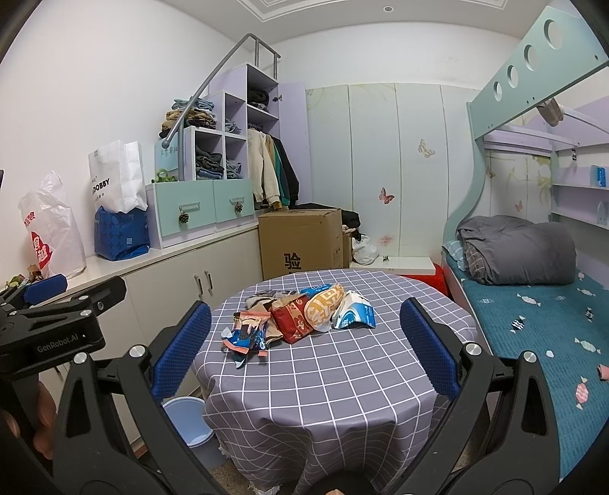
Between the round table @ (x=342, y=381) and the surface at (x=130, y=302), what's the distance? Just about 77.6cm.
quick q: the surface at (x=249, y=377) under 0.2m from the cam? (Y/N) N
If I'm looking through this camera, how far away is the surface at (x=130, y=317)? Maybe 64.1cm.
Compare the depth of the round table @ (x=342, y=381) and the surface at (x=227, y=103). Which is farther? The surface at (x=227, y=103), it's more distant.
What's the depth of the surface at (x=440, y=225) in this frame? 167.6cm.
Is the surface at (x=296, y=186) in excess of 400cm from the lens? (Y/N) N
